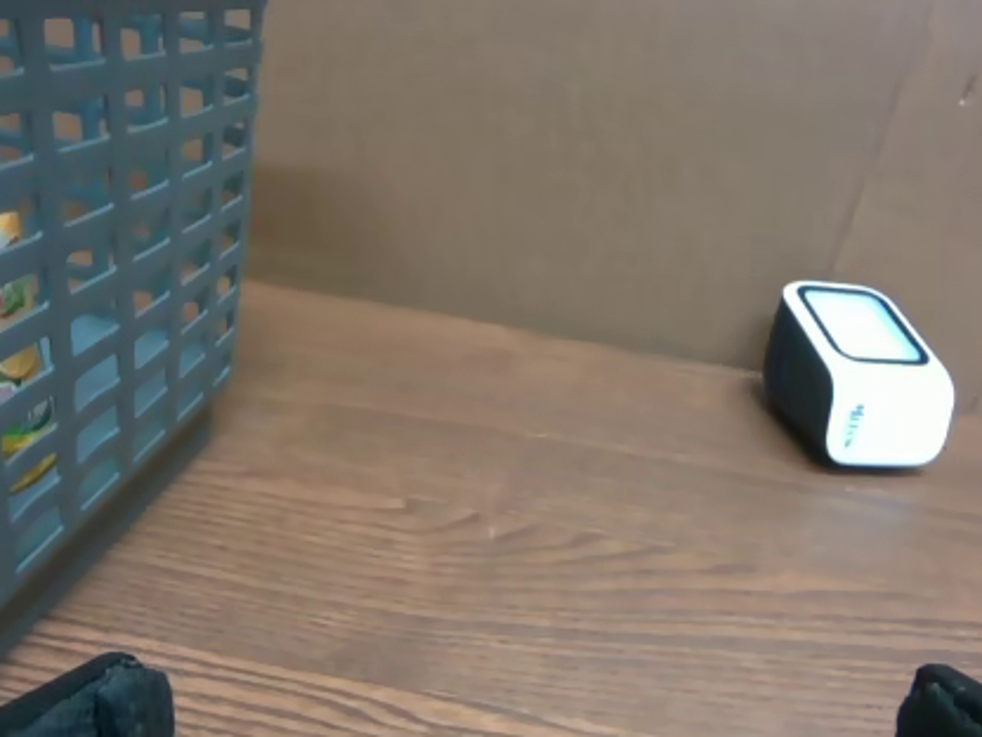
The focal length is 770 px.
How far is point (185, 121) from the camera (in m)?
0.301
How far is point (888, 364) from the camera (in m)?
0.484
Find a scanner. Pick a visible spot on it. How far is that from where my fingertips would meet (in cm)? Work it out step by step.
Where the fingertips would meet: at (518, 698), depth ~ 9.5 cm
Scanner: at (860, 379), depth ~ 47.3 cm
Forward = object depth - fingertip depth = 47.3 - 9.5 = 37.8 cm
Right of the fingertips ~ 20.7 cm
Down from the fingertips ~ -6.3 cm
Distance = sqrt(forward**2 + right**2 + down**2) = sqrt(37.8**2 + 20.7**2 + (-6.3)**2) = 43.6 cm
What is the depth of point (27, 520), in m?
0.258
